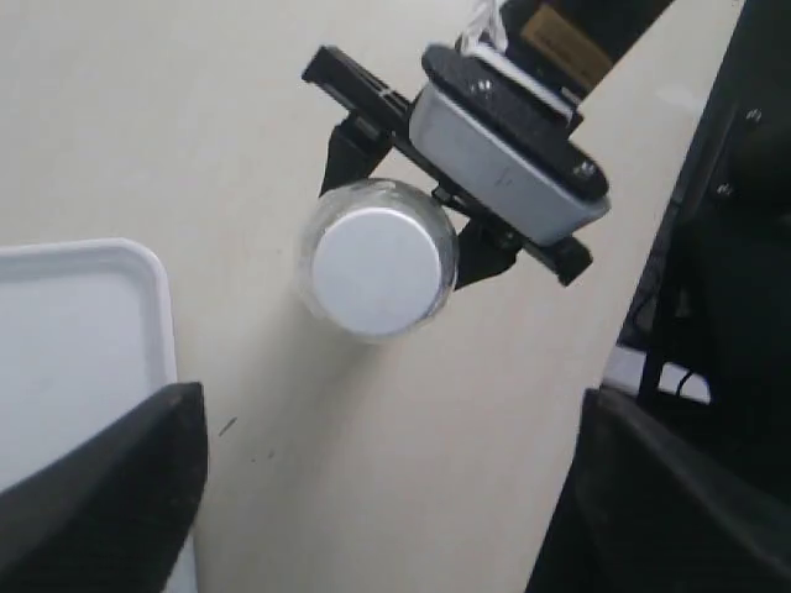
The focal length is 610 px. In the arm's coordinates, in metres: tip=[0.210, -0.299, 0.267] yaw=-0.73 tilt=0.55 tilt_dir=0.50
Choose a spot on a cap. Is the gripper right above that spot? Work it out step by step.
Cap: at (375, 271)
Spot straight below the gripper: (306, 385)
Error right in the picture: about 0.006 m
Error up in the picture: about 0.041 m
Picture right, in the arm's axes = (cos(yaw), sin(yaw)) = (cos(-0.73), sin(-0.73)) = (0.745, -0.667)
Picture up, in the arm's axes = (-sin(yaw), cos(yaw)) = (0.667, 0.745)
Move = error right * picture right + error up * picture up = 0.006 * (0.745, -0.667) + 0.041 * (0.667, 0.745) = (0.032, 0.027) m
Target = tip + move = (0.210, -0.299) + (0.032, 0.027) = (0.242, -0.272) m
Length of the move = sqrt(0.032^2 + 0.027^2) = 0.042 m
Lined up (within 0.02 m)? 0.042 >= 0.02, so no
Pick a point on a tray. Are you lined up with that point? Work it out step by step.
Tray: at (74, 334)
Spot straight below the gripper: (306, 385)
Error right in the picture: about -0.139 m
Error up in the picture: about 0.031 m
Picture right, in the arm's axes = (cos(yaw), sin(yaw)) = (cos(-0.73), sin(-0.73)) = (0.745, -0.667)
Picture up, in the arm's axes = (-sin(yaw), cos(yaw)) = (0.667, 0.745)
Move = error right * picture right + error up * picture up = -0.139 * (0.745, -0.667) + 0.031 * (0.667, 0.745) = (-0.083, 0.116) m
Target = tip + move = (0.210, -0.299) + (-0.083, 0.116) = (0.127, -0.183) m
Length of the move = sqrt((-0.083)^2 + 0.116^2) = 0.143 m
Lined up (within 0.02 m)? 0.143 >= 0.02, so no
